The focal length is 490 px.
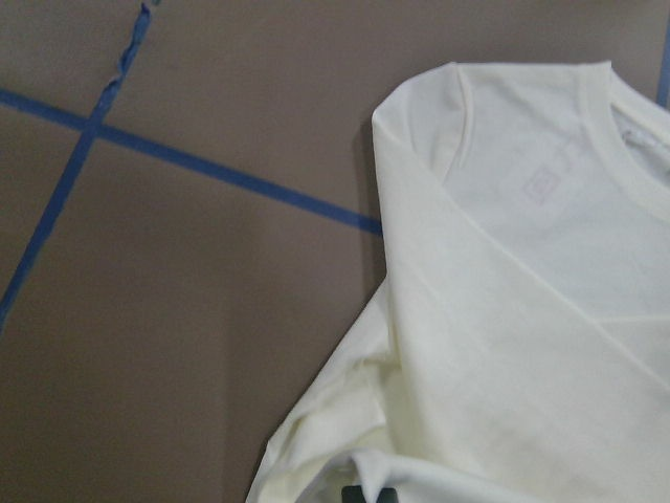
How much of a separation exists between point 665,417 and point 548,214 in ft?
0.524

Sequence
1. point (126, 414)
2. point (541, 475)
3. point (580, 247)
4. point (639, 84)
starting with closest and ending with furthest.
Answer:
1. point (126, 414)
2. point (541, 475)
3. point (580, 247)
4. point (639, 84)

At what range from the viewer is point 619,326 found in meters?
0.340

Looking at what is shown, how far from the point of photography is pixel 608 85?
1.263 feet

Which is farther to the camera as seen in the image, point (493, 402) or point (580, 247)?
point (580, 247)

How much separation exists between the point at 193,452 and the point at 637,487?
288mm

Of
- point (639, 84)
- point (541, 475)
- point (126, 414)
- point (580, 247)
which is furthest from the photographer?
point (639, 84)

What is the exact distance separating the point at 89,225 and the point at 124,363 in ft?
0.297

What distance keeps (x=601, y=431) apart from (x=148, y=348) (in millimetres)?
299

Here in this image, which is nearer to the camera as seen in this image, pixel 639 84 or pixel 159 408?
pixel 159 408

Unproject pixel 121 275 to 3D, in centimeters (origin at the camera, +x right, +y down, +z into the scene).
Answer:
(-13.5, 1.3, 30.8)

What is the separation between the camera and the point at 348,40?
36.4 cm

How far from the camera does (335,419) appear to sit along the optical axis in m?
0.303

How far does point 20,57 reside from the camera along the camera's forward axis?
0.328 meters

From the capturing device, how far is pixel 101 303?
0.303m

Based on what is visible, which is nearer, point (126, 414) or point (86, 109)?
point (126, 414)

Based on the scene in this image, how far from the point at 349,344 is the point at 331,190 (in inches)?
4.18

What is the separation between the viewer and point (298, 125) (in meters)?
0.345

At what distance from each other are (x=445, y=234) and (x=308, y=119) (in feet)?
0.413

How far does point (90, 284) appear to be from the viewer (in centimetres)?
30.4

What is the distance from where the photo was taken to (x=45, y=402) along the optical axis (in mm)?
286

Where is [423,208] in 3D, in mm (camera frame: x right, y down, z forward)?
(61, -32, 337)

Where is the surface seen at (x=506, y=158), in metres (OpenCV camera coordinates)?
(0.125, -0.070, 0.357)
